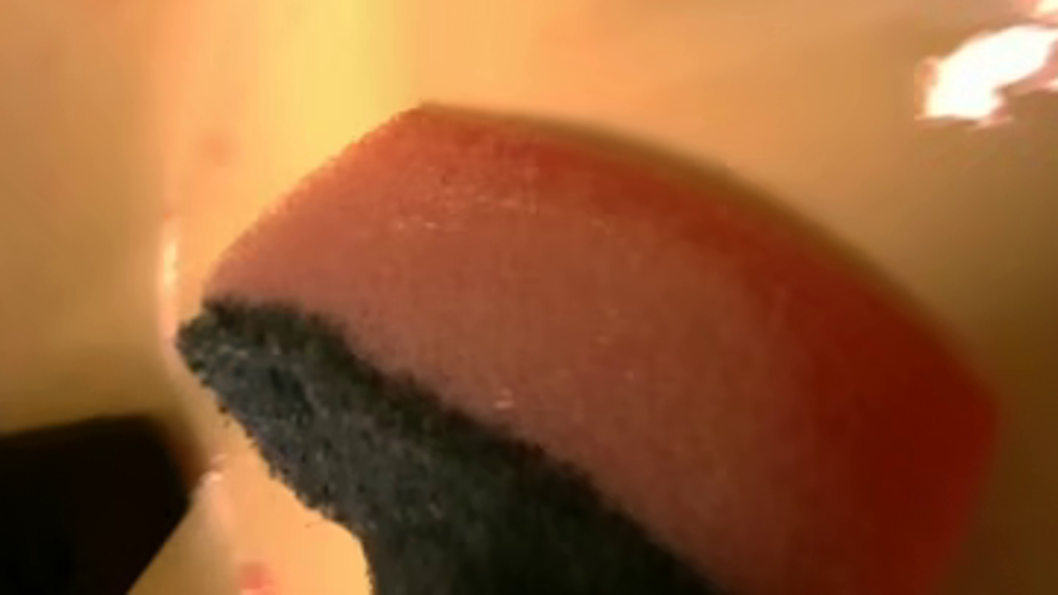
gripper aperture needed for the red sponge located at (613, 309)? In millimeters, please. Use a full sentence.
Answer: To fit around the red sponge located at (613, 309), the fingers should spread 26 millimetres.
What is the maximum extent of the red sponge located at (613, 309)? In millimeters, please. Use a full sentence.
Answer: Judging from the image, the red sponge located at (613, 309) is about 65 millimetres long.
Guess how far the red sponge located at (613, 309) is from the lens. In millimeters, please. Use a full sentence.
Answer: Measured from the camera, the red sponge located at (613, 309) is 78 millimetres away.
